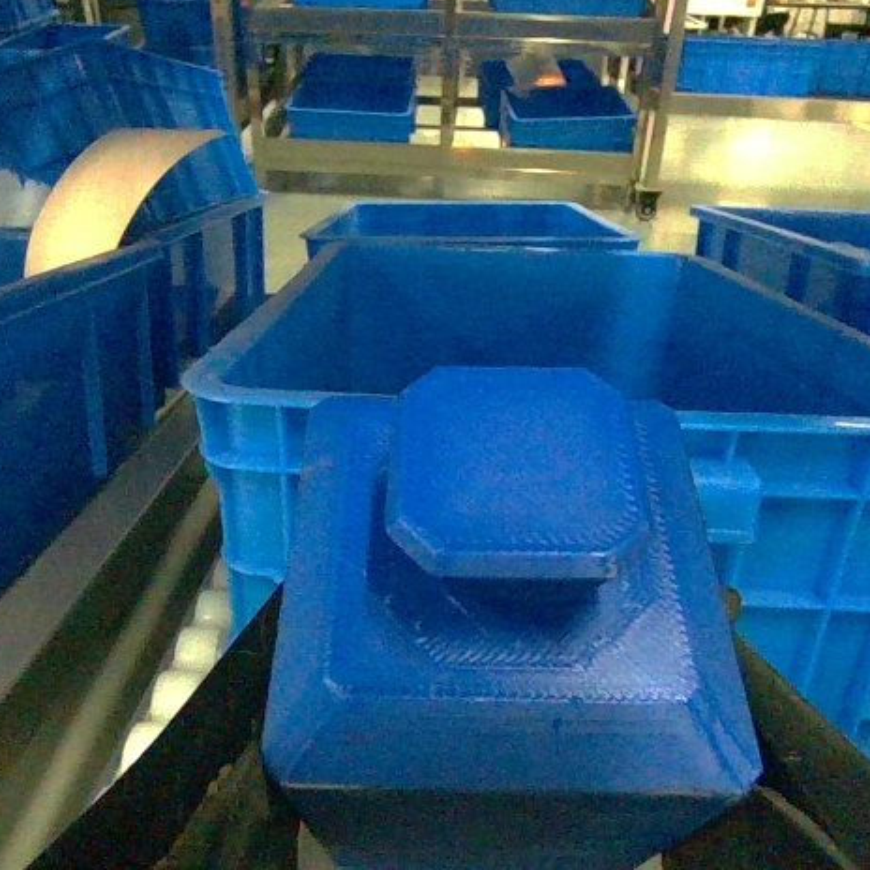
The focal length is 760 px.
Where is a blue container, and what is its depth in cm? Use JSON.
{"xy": [597, 739], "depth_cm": 6.0}
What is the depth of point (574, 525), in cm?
6.0
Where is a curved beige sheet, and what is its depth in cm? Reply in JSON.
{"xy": [92, 205], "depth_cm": 59.1}
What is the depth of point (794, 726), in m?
0.066
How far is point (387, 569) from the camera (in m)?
0.066
